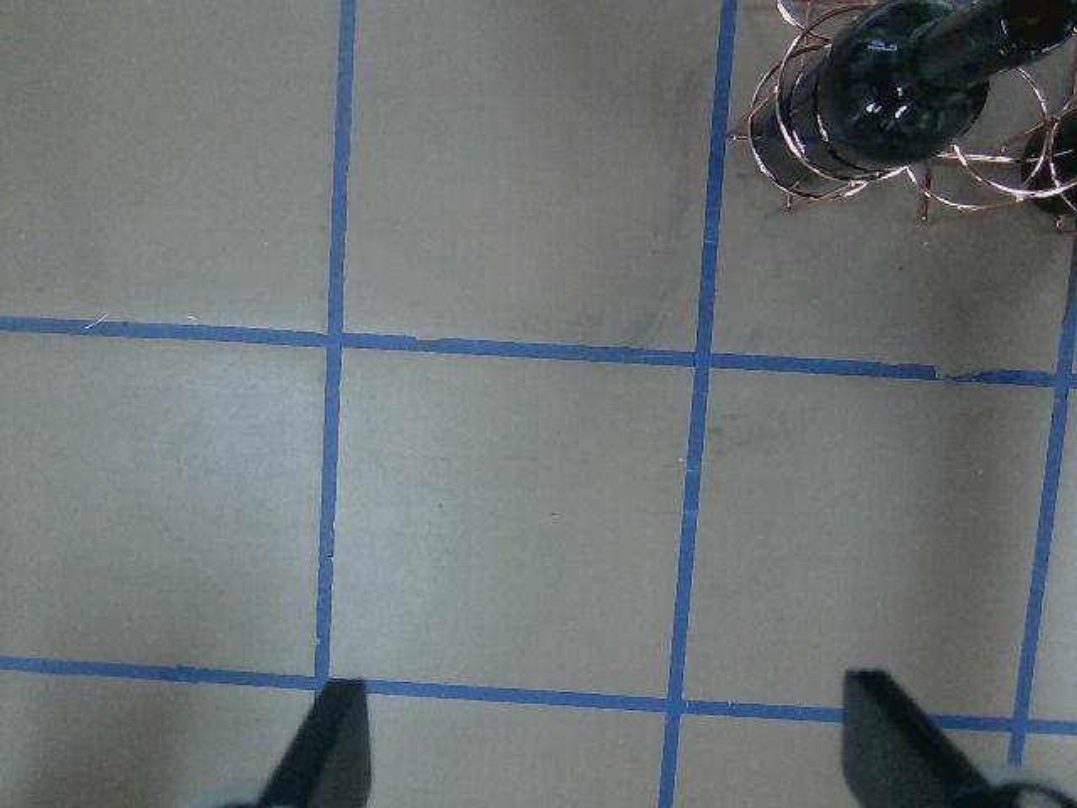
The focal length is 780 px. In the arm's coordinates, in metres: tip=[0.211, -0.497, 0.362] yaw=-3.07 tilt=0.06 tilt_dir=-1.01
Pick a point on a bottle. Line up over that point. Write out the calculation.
Bottle: pixel (880, 100)
Where the gripper would land: (577, 468)
Gap right in the image ≈ 0.129 m
Gap up in the image ≈ 0.179 m
Image right, in the arm's axes = (cos(yaw), sin(yaw)) = (cos(-3.07), sin(-3.07)) = (-0.997, -0.072)
Image up, in the arm's axes = (-sin(yaw), cos(yaw)) = (0.072, -0.997)
Move = gap right · image right + gap up · image up = 0.129 · (-0.997, -0.072) + 0.179 · (0.072, -0.997) = (-0.116, -0.188) m
Goal = tip + move = (0.211, -0.497) + (-0.116, -0.188) = (0.095, -0.685) m
Distance to move = √((-0.116)² + (-0.188)²) = 0.221 m
Lined up already (within 0.02 m)? 0.221 ≥ 0.02, so no
